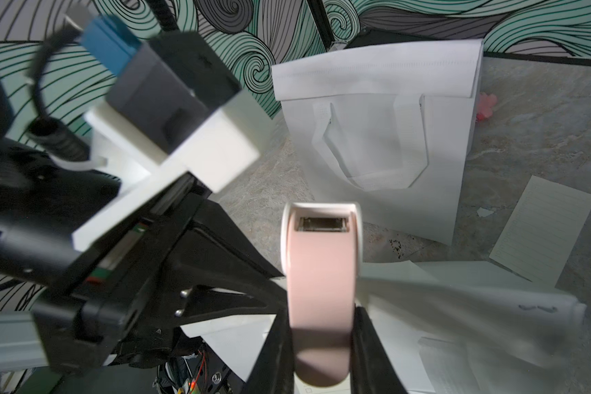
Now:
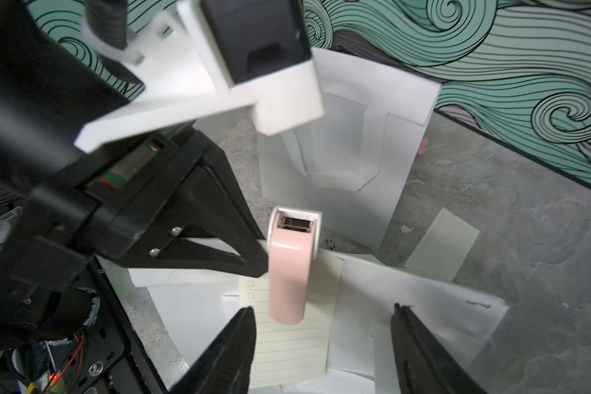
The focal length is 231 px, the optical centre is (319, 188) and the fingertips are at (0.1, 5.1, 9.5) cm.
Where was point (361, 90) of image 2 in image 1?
[385, 79]
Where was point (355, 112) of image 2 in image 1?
[385, 105]
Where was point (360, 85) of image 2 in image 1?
[383, 74]
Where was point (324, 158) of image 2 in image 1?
[364, 161]
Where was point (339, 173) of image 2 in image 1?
[384, 173]
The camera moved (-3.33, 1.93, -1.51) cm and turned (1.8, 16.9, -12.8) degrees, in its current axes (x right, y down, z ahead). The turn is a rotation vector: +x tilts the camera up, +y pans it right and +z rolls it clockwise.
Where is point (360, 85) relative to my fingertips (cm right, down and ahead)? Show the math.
In image 1: (383, 74)
Lens distortion: small, but non-square pixels can throw off triangulation
Estimated depth ≈ 27.2 cm
Right of the camera ≈ 4.9 cm
Down from the camera ≈ -11.4 cm
From the fingertips = (right, down, depth) - fingertips = (4.9, -11.4, 27.2) - (0.1, 5.1, 9.5) = (4.8, -16.5, 17.7) cm
Between the fingers? no
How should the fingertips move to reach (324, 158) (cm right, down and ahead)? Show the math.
In image 1: (364, 161)
Lens distortion: small
Without the rotation = (364, 161) rotated by (-1.8, -16.9, 12.8) degrees = (300, 172)
Shift in x = 300 - 324 = -24 px
Pixels from centre = 300 - 319 = -19 px
Depth = (focal length × move right - pixels from centre × move ahead) / shift = (231 × (-3.33) - (-19) × (-1.51)) / (-24) = (-769.23 - 28.69) / (-24) = -797.92 / (-24) = 33.2 cm
Right of the camera ≈ 0.7 cm
Down from the camera ≈ -4.1 cm
From the fingertips = (right, down, depth) - fingertips = (0.7, -4.1, 33.2) - (0.1, 5.1, 9.5) = (0.6, -9.2, 23.7) cm
Between the fingers? no
